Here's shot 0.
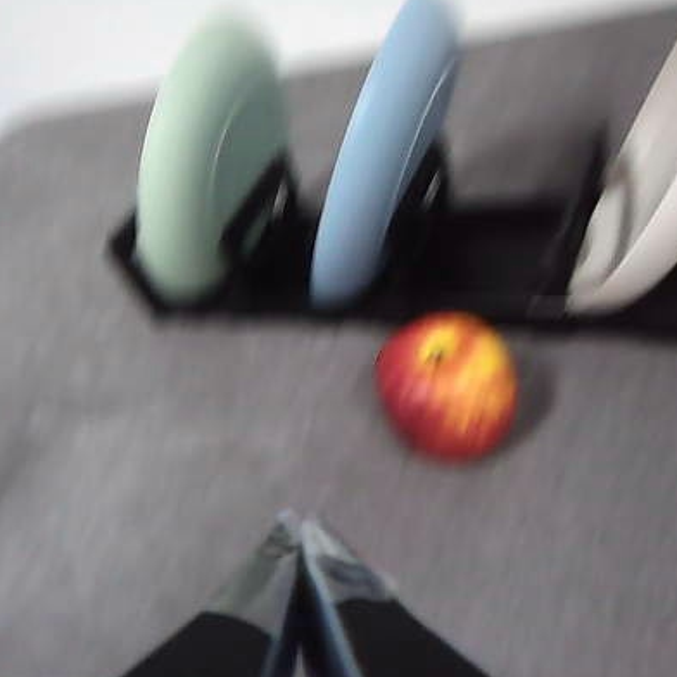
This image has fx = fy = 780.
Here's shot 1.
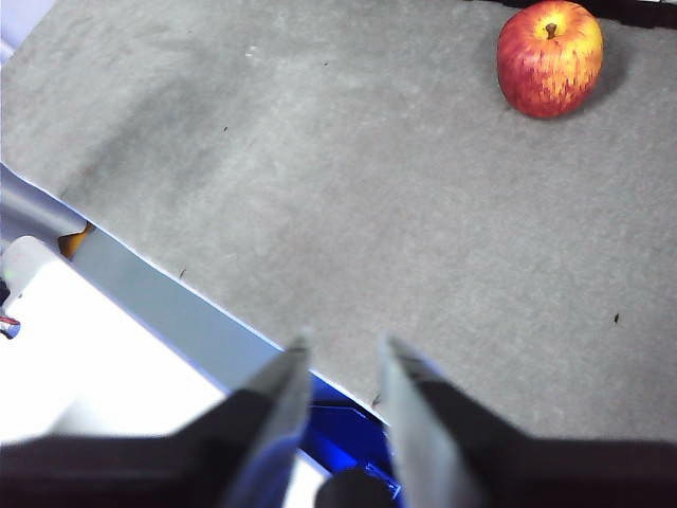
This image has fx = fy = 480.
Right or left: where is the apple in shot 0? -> right
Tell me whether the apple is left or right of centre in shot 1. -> right
